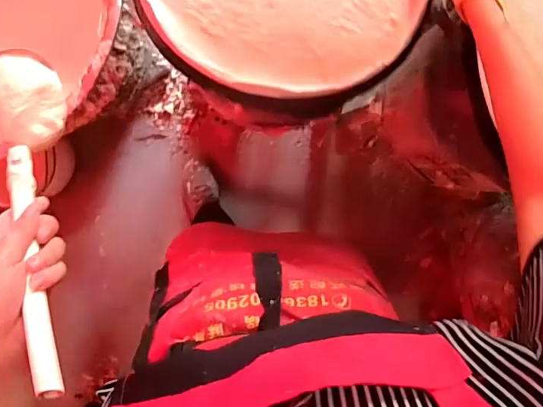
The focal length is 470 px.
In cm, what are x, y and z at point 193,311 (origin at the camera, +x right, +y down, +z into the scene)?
(-8.1, 11.7, 48.7)

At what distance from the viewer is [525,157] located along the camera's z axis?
1.193 feet

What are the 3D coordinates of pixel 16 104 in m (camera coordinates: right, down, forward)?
(-0.240, -0.090, 0.384)

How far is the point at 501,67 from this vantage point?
1.270 feet

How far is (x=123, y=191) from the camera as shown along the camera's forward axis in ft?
4.467

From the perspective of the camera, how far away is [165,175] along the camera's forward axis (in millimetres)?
1359

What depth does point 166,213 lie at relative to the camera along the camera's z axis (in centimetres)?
138.1

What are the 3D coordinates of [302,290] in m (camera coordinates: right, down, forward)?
(0.034, 0.092, 0.487)

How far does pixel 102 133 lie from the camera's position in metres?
1.325

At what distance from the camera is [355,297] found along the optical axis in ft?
1.604

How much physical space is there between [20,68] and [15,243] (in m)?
0.187

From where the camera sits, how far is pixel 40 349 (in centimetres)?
28.4

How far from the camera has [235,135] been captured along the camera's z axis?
52.61 inches
